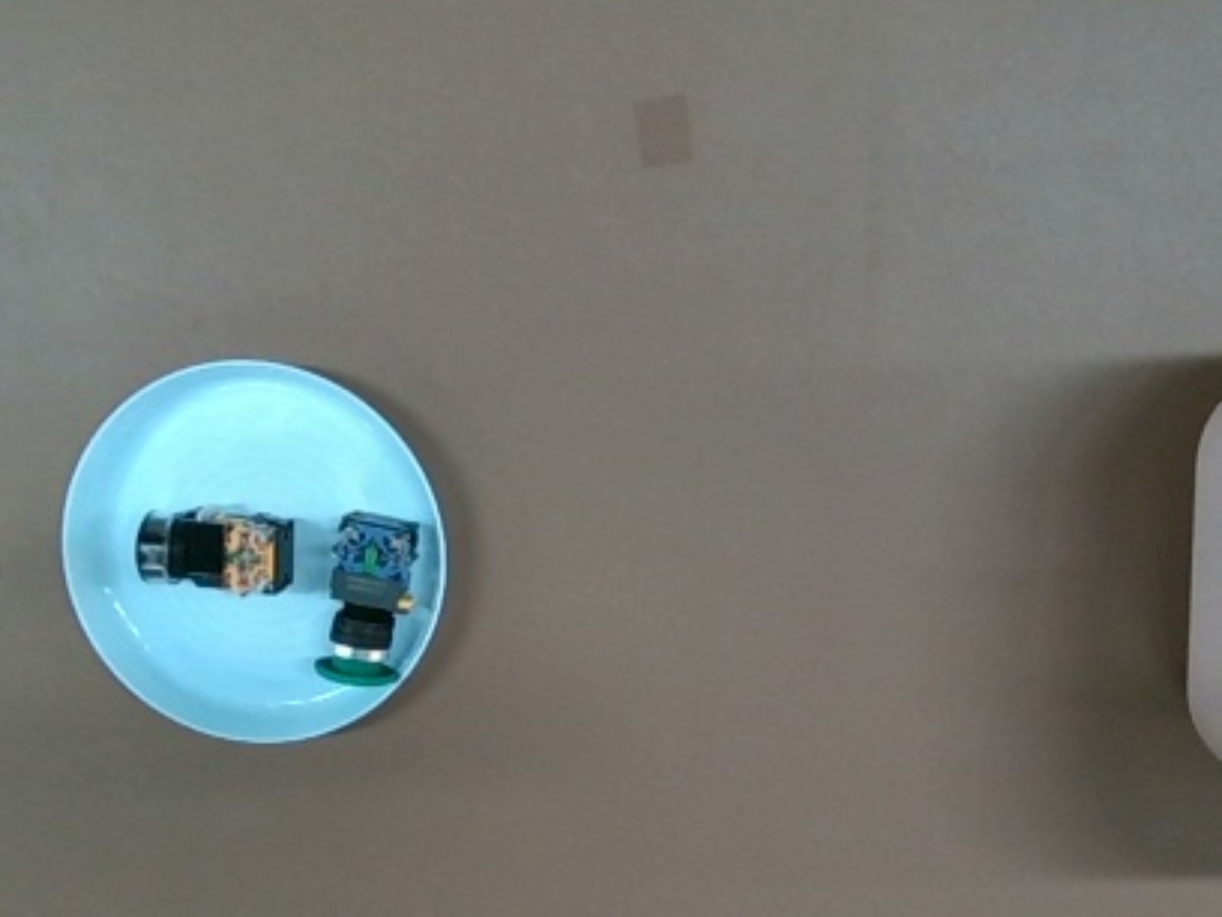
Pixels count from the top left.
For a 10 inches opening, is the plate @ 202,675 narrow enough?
yes

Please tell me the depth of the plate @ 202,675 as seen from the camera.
The depth is 57.3 centimeters.

